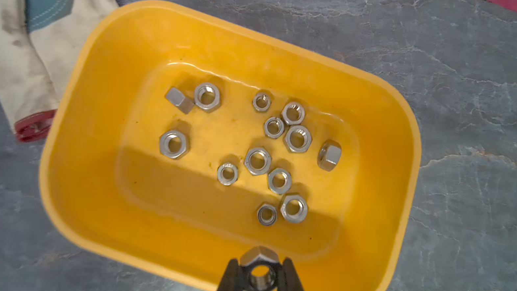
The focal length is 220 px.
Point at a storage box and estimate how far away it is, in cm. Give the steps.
Position in the image: (103, 38)
Opposite edges: (61, 102), (407, 223)
Apparent size = sqrt((407 - 61)^2 + (223 - 102)^2) = 367 px
Real size: about 24.8 cm
Distance from the camera = focal length * real size / apparent size = 220 * 24.8 / 367 = 14.9 cm
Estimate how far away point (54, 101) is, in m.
0.196
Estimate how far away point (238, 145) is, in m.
0.210
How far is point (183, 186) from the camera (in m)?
0.207
